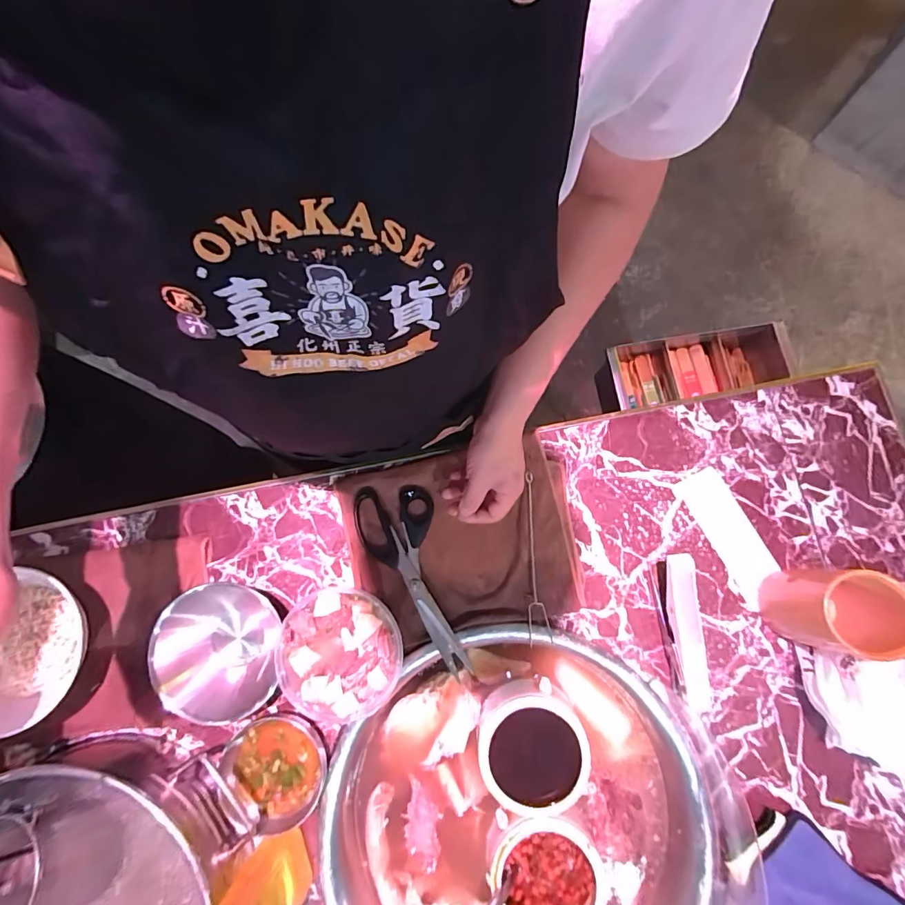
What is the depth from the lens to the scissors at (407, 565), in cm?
55.4
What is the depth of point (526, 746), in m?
0.510
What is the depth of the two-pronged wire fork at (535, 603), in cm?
55.8
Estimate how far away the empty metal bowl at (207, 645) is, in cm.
52.6
